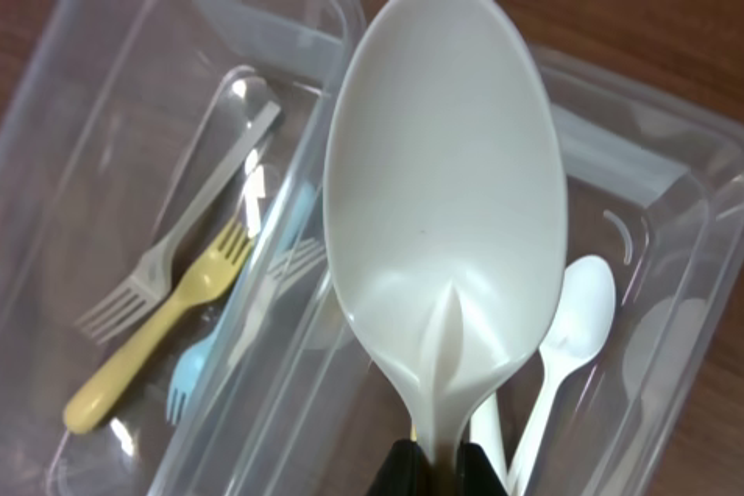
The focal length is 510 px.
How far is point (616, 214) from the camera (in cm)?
27.8
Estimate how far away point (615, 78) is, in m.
0.28
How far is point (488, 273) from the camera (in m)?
0.11
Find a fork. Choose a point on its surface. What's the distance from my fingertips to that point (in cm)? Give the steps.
Where the fingertips would meet: at (435, 465), depth: about 9.5 cm
Fork: at (211, 275), depth: about 29.4 cm
Ahead = object depth - fingertip depth = 29.4 - 9.5 = 19.9 cm
Right of the fingertips: about -13.1 cm
Down from the fingertips: about -3.7 cm
Straight-line distance = sqrt(ahead^2 + right^2 + down^2) = sqrt(19.9^2 + (-13.1)^2 + (-3.7)^2) = 24.1 cm
